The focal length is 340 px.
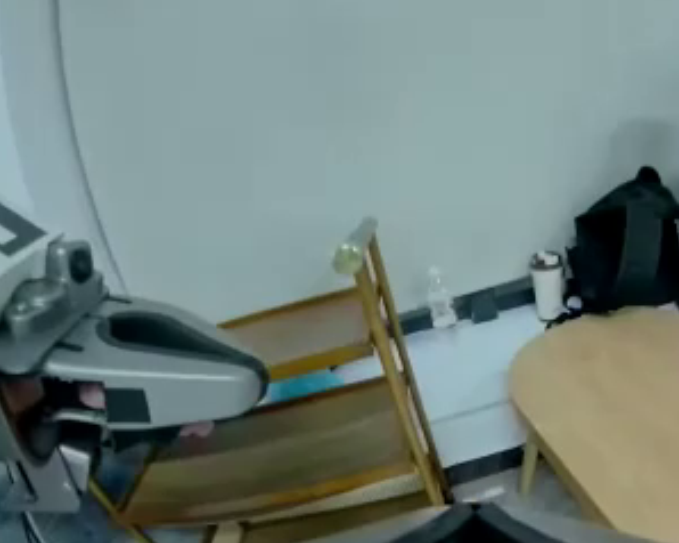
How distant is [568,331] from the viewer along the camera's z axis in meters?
0.660

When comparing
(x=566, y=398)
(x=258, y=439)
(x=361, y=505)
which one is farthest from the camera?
(x=361, y=505)

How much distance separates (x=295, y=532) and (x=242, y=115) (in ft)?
3.683

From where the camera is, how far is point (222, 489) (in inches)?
23.90

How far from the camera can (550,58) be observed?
0.723 m

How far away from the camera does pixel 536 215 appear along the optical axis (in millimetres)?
830

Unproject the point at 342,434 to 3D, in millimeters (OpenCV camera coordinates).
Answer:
(-8, 304, 621)

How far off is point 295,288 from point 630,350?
32.01 inches

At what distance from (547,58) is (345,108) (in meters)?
0.526

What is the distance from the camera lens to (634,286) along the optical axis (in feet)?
1.797

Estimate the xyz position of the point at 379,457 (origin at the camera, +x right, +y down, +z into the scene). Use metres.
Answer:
(0.051, 0.308, 0.528)

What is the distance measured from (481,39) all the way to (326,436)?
3.145 feet

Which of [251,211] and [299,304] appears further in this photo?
[251,211]

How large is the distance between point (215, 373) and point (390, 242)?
0.749 m

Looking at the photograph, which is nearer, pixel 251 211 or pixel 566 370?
pixel 566 370

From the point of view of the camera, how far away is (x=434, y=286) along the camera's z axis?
0.874m

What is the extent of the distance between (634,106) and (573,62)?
23.6 centimetres

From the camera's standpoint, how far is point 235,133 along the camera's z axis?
84.5 centimetres

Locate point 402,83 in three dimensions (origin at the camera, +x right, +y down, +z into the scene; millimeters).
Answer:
(120, -445, 784)

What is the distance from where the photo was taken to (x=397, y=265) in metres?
0.895

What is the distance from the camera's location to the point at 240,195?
2.885 feet

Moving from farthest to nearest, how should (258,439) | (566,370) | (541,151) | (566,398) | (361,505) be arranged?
(361,505) > (541,151) > (258,439) > (566,370) > (566,398)

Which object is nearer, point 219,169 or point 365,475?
point 365,475
